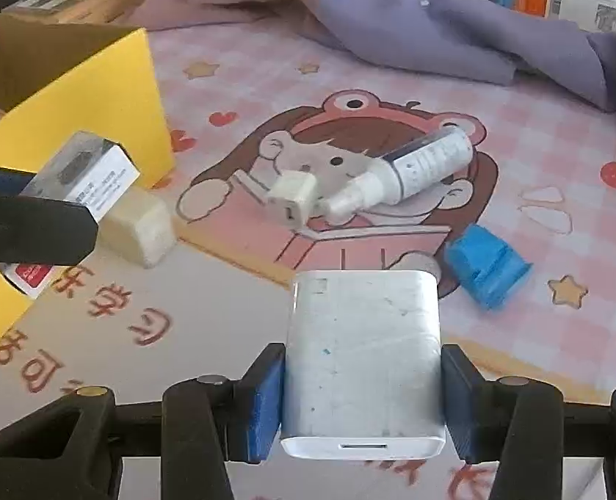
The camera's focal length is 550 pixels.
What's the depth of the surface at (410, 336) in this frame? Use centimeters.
13.2 cm

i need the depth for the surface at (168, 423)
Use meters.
0.081 m

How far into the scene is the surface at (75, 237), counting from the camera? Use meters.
0.149 m

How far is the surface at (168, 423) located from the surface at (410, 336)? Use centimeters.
7.0 cm

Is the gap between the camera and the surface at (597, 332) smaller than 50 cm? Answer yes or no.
yes

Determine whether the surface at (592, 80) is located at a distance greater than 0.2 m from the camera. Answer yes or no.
yes

